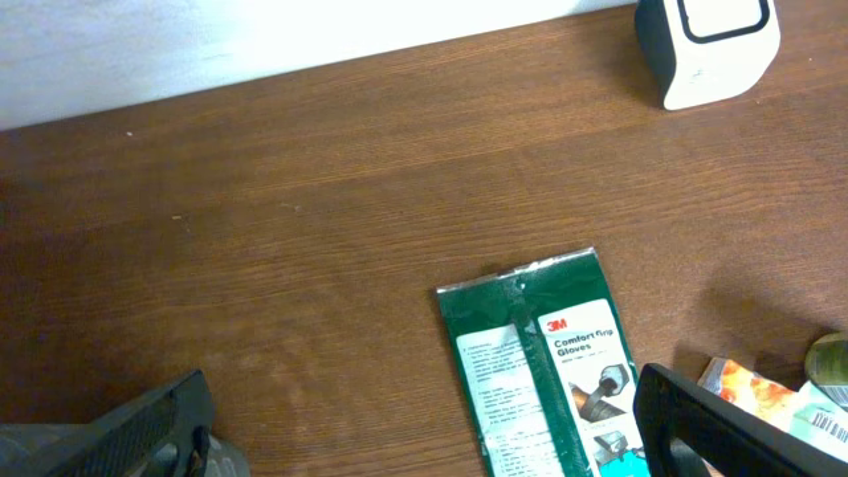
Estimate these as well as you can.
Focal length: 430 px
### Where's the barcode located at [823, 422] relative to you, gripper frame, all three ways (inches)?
right by 11.1, down by 7.0, forward by 5.7

